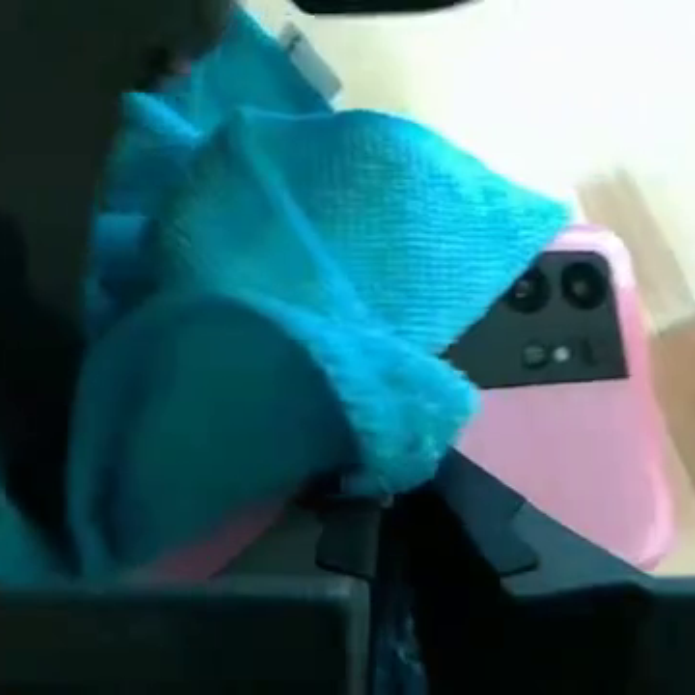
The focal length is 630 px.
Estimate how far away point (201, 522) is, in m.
0.094
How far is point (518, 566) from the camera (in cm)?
6.1
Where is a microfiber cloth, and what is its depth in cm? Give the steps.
Position in the image: (313, 240)
Opposite edges: (146, 563), (368, 113)
Apparent size = sqrt((368 - 146)^2 + (563 - 113)^2) = 502 px
True size ≈ 7.8 cm
Depth = focal length * true size / apparent size = 630 * 7.8 / 502 = 9.8 cm
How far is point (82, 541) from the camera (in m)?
0.097
